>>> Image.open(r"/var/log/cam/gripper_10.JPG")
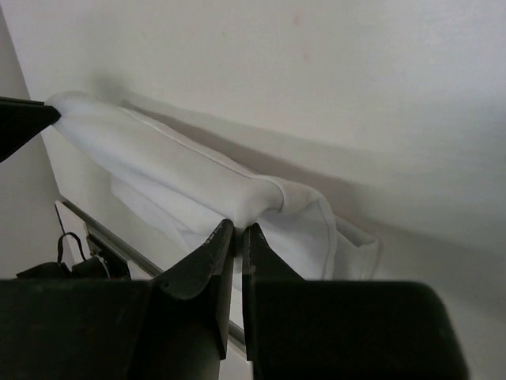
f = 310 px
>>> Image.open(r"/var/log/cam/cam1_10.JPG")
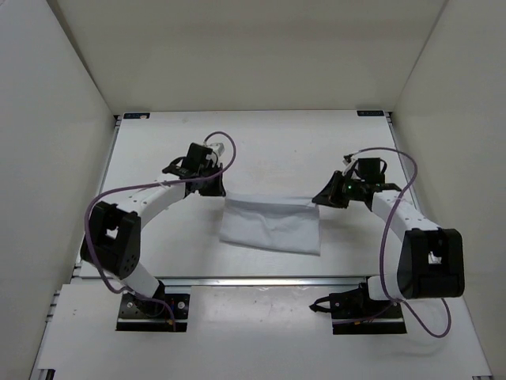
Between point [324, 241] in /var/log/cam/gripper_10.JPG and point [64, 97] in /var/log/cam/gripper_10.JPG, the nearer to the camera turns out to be point [324, 241] in /var/log/cam/gripper_10.JPG.
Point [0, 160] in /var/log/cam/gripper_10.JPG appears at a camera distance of 12.9 in.
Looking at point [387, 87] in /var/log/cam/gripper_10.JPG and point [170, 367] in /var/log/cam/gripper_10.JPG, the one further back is point [387, 87] in /var/log/cam/gripper_10.JPG.
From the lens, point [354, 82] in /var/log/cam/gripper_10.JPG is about 6.8 in away.
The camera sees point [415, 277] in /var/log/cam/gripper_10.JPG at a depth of 7.3 in.
